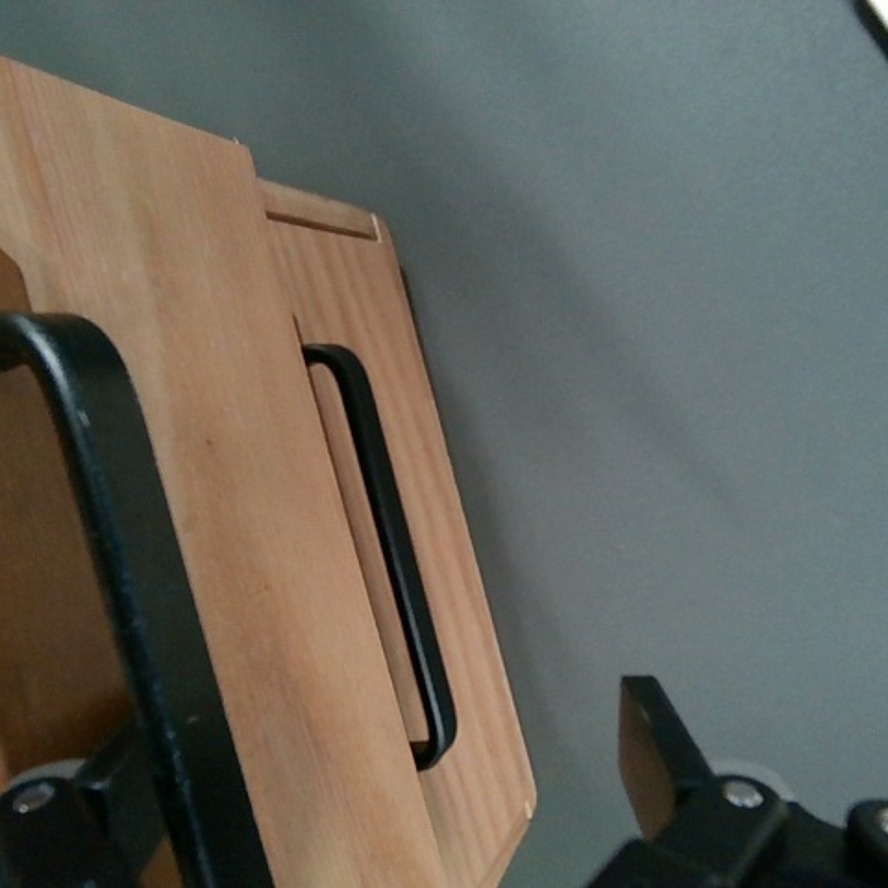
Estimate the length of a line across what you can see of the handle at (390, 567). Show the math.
Actual size ~ 16.2 cm
Edges: (330, 344), (441, 753)
Apparent size = sqrt((441 - 330)**2 + (753 - 344)**2) = 424 px
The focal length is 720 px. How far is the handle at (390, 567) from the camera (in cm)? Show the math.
Depth = focal length * actual size / apparent size = 720 * 16.2 / 424 = 27.5 cm
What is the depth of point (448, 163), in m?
0.372
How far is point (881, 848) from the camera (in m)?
0.084
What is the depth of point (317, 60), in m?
0.395
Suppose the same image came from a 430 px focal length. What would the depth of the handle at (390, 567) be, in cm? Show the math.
Depth = focal length * actual size / apparent size = 430 * 16.2 / 424 = 16.4 cm
